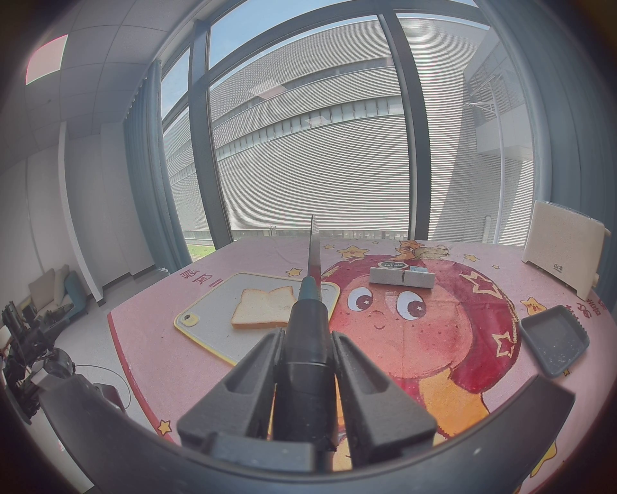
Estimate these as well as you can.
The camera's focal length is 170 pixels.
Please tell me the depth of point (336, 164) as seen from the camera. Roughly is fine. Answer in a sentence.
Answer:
From the lens, point (336, 164) is about 34 inches away.
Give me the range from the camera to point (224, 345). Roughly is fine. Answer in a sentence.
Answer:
Point (224, 345) appears at a camera distance of 8 inches.
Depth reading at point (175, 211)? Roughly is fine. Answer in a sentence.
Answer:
Point (175, 211) lies at roughly 58 inches from the camera.
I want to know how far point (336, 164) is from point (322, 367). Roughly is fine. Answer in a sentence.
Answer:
The direct distance between point (336, 164) and point (322, 367) works out to 38 inches.
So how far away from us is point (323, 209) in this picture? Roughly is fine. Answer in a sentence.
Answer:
Looking through the camera, point (323, 209) is about 40 inches away.
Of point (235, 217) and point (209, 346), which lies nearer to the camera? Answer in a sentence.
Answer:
Between point (209, 346) and point (235, 217), the nearer to the camera turns out to be point (209, 346).
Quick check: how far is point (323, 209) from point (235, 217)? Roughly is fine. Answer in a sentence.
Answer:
The estimated distance from point (235, 217) to point (323, 209) is 32 inches.
